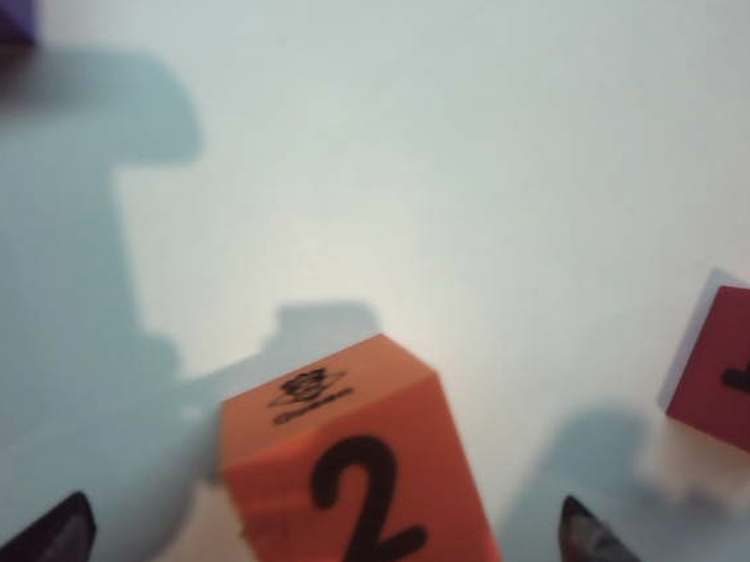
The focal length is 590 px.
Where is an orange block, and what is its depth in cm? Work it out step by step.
Position in the image: (346, 470)
Endpoints: (246, 528), (460, 444)
Size in the image = sqrt((460 - 246)^2 + (528 - 444)^2) = 230 px
Physical size ≈ 5.0 cm
Depth = focal length * physical size / size in the image = 590 * 5.0 / 230 = 12.8 cm
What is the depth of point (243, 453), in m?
0.13
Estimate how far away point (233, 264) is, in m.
0.17
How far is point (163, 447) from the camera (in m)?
0.17
